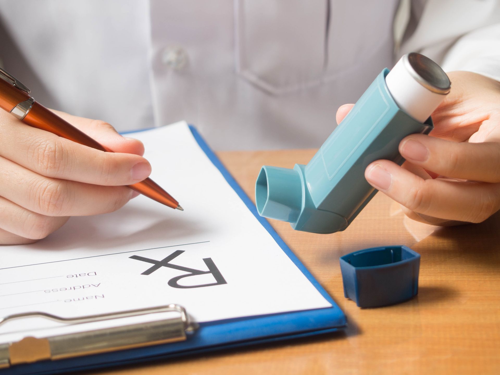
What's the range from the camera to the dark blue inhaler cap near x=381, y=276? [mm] 266
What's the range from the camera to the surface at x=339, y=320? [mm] 255
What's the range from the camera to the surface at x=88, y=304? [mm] 269
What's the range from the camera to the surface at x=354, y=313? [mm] 271
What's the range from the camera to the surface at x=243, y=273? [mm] 287
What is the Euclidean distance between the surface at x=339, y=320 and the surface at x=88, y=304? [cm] 10
